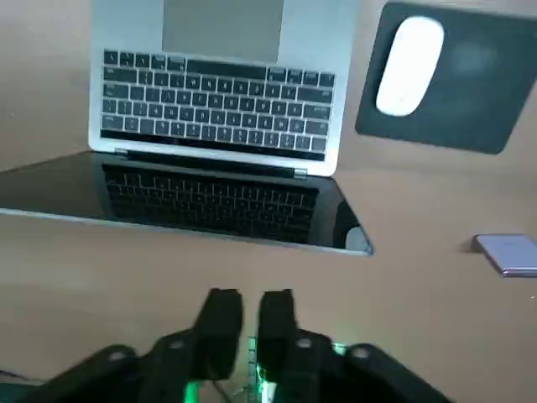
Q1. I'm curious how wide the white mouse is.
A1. 6.0 centimetres

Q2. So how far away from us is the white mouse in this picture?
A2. 39.9 centimetres

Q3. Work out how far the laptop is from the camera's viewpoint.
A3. 39.1 centimetres

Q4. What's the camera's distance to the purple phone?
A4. 47.6 centimetres

